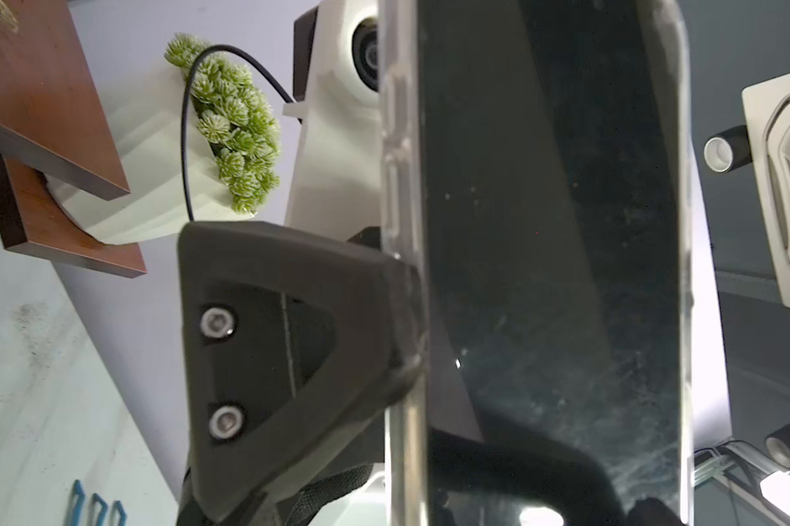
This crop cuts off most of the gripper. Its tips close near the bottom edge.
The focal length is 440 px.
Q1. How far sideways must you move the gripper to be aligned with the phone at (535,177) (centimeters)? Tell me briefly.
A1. Looks like 1.5 cm right.

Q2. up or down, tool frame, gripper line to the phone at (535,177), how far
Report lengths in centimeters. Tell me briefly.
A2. 6.5 cm up in the tool frame.

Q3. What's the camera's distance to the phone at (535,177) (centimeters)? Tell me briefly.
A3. 8.4 cm.

